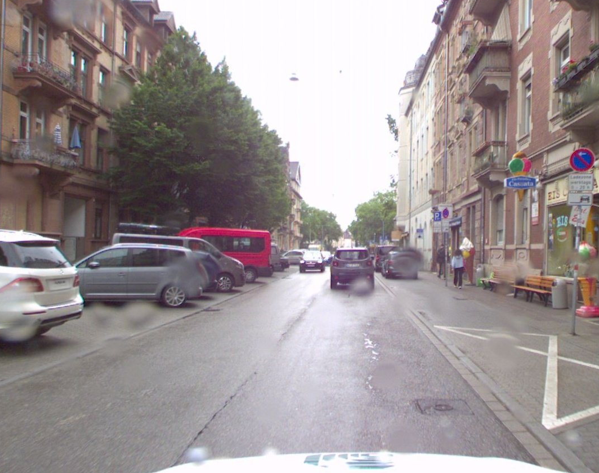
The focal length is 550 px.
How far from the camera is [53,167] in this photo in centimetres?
2471

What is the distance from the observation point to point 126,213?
35.3 m

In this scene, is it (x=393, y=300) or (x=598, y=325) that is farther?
(x=393, y=300)

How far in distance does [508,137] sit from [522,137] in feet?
6.51

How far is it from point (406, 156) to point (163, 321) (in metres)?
48.5

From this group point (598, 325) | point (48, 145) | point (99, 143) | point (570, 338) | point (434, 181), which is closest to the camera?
point (570, 338)

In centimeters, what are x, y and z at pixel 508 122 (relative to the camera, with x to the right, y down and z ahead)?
(789, -421, 1999)

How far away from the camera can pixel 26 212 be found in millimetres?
24989

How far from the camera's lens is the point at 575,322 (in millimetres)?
10555

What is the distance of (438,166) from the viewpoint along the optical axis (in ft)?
116

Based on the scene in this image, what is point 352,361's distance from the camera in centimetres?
743

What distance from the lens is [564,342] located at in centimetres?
847

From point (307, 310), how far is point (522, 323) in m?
5.43

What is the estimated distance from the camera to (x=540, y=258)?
15.9 metres

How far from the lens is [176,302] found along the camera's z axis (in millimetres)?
14780

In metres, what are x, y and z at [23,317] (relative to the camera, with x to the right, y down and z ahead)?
(-3.84, 1.13, 8.02)

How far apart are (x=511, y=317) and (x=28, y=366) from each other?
914 centimetres

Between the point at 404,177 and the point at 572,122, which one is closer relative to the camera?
the point at 572,122

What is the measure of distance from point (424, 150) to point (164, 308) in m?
33.2

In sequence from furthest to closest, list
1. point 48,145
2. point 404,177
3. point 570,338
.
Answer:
point 404,177 → point 48,145 → point 570,338

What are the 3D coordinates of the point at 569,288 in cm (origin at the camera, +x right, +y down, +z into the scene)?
(706, 133, 1365)

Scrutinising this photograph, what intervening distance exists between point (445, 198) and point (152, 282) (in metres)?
22.8

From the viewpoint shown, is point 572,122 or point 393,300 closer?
point 572,122
